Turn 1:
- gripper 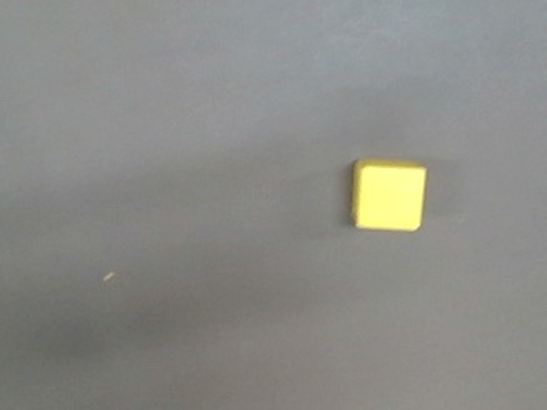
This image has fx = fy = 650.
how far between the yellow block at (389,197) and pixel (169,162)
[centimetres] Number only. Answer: 18.7
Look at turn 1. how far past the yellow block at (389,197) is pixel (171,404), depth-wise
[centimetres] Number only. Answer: 9.3
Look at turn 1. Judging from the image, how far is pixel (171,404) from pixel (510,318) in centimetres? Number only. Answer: 32.4
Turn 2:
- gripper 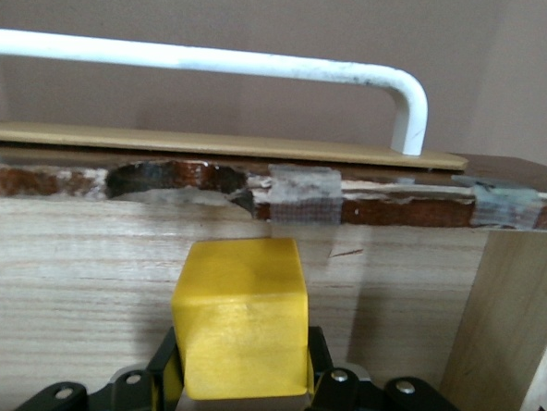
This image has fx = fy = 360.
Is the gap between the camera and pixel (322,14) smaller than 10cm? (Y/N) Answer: N.
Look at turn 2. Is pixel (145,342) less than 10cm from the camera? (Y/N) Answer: N.
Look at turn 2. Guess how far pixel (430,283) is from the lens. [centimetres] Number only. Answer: 19.5
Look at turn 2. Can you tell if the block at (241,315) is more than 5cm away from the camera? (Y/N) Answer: Y.
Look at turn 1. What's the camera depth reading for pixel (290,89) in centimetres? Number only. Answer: 53.9
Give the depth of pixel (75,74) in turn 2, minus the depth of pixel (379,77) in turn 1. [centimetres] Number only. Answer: -28.4
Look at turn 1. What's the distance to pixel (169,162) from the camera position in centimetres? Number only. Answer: 55.5
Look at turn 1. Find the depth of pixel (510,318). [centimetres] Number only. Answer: 56.9
